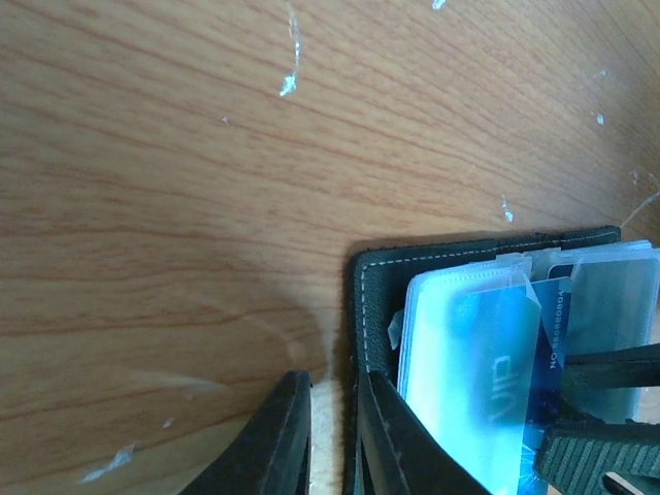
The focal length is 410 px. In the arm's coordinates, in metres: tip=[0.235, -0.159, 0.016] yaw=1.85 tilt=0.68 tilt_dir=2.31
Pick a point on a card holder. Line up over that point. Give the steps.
Card holder: pixel (382, 273)
Going straight down, the gripper lands at: (316, 385)
Gap right in the image ≈ 0.017 m
Gap up in the image ≈ 0.027 m
Image right, in the arm's axes = (cos(yaw), sin(yaw)) = (cos(1.85), sin(1.85)) = (-0.276, 0.961)
Image up, in the arm's axes = (-sin(yaw), cos(yaw)) = (-0.961, -0.276)
Move = gap right × image right + gap up × image up = 0.017 × (-0.276, 0.961) + 0.027 × (-0.961, -0.276) = (-0.031, 0.009) m
Goal = tip + move = (0.235, -0.159) + (-0.031, 0.009) = (0.204, -0.150) m
Distance to move = √((-0.031)² + 0.009²) = 0.032 m
Lined up already (within 0.02 m)? 0.032 ≥ 0.02, so no
